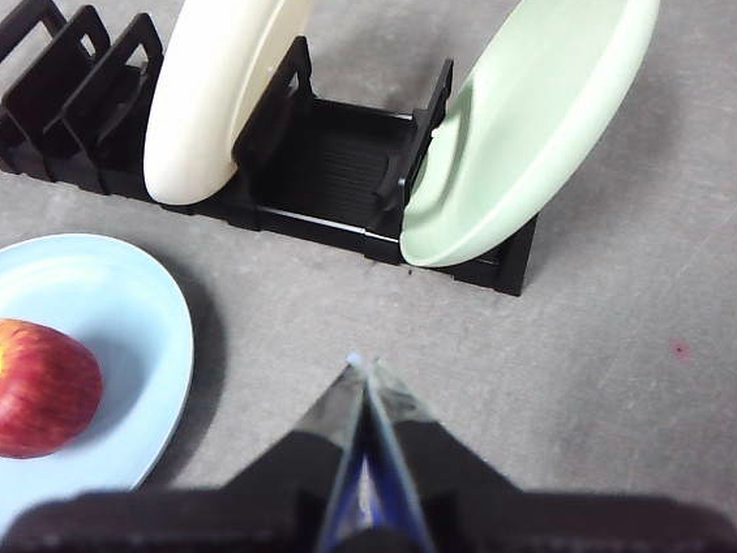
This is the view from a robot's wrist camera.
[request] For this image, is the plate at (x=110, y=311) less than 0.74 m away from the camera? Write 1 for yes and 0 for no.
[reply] 1
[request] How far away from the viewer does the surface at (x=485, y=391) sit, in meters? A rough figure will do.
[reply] 0.34
